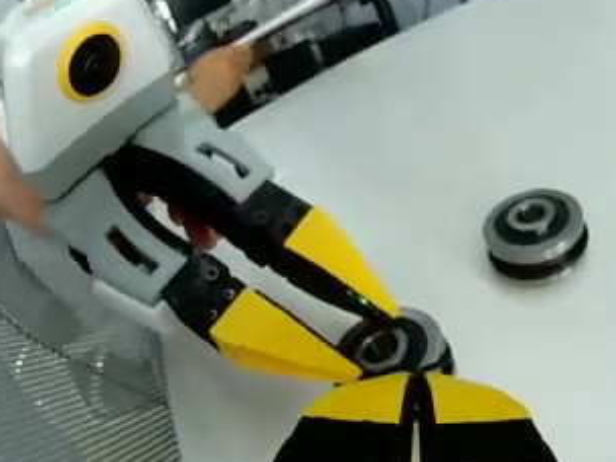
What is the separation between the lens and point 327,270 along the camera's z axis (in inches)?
5.97

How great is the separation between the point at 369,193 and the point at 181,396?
16.8cm

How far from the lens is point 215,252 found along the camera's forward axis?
0.306 m

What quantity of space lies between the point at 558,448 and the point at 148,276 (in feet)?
0.461

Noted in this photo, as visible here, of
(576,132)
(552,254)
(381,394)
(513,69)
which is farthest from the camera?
(513,69)

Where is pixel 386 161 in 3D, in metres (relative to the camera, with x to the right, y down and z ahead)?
(0.056, -0.050, 0.300)

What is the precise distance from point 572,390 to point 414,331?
0.057 metres

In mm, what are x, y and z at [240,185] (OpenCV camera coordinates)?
(-26, -17, 162)

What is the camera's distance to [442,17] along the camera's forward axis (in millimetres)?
659

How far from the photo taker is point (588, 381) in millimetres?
109

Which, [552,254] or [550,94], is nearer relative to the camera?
[552,254]

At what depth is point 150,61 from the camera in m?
0.141

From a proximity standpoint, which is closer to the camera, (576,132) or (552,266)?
(552,266)

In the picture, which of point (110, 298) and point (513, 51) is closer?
point (110, 298)

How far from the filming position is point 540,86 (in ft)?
0.926

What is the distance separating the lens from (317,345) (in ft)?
0.442

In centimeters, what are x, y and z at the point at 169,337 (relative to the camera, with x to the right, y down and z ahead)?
(-8.6, 6.6, 24.7)

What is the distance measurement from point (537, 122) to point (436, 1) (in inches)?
80.72

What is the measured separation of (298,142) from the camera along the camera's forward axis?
41.9 cm

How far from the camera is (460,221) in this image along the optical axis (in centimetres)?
20.6

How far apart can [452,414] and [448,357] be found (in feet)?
0.180

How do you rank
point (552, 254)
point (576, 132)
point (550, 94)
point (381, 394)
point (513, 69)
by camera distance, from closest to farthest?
1. point (381, 394)
2. point (552, 254)
3. point (576, 132)
4. point (550, 94)
5. point (513, 69)

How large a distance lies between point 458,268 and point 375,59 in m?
0.473
